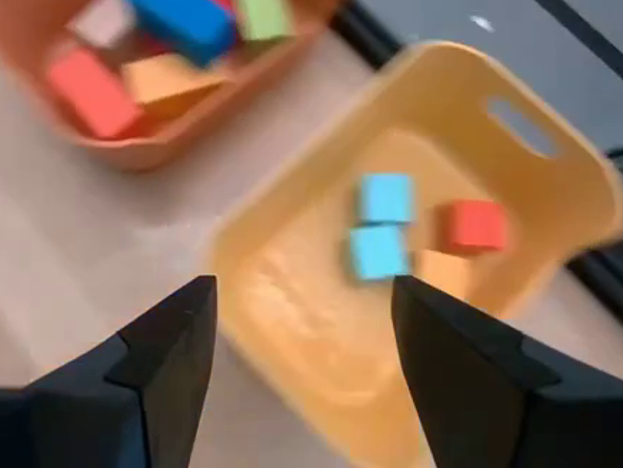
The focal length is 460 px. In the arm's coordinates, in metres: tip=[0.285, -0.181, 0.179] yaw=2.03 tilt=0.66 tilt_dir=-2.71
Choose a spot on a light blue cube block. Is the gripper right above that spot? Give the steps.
Light blue cube block: at (387, 188)
Going straight down, the gripper lands at: (273, 330)
Error right in the image ≈ 0.069 m
Error up in the image ≈ 0.082 m
Image right, in the arm's axes = (cos(yaw), sin(yaw)) = (cos(2.03), sin(2.03)) = (-0.443, 0.896)
Image up, in the arm's axes = (-sin(yaw), cos(yaw)) = (-0.896, -0.443)
Move = error right · image right + error up · image up = 0.069 · (-0.443, 0.896) + 0.082 · (-0.896, -0.443) = (-0.104, 0.025) m
New position = tip + move = (0.285, -0.181) + (-0.104, 0.025) = (0.181, -0.156) m
Length of the move = √((-0.104)² + 0.025²) = 0.107 m
Lined up (within 0.02 m)? 0.107 ≥ 0.02, so no
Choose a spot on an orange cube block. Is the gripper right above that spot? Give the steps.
Orange cube block: at (473, 218)
Going straight down, the gripper lands at: (273, 330)
Error right in the image ≈ 0.120 m
Error up in the image ≈ 0.064 m
Image right, in the arm's axes = (cos(yaw), sin(yaw)) = (cos(2.03), sin(2.03)) = (-0.443, 0.896)
Image up, in the arm's axes = (-sin(yaw), cos(yaw)) = (-0.896, -0.443)
Move = error right · image right + error up · image up = 0.120 · (-0.443, 0.896) + 0.064 · (-0.896, -0.443) = (-0.111, 0.079) m
New position = tip + move = (0.285, -0.181) + (-0.111, 0.079) = (0.174, -0.102) m
Length of the move = √((-0.111)² + 0.079²) = 0.136 m
Lined up (within 0.02 m)? 0.136 ≥ 0.02, so no
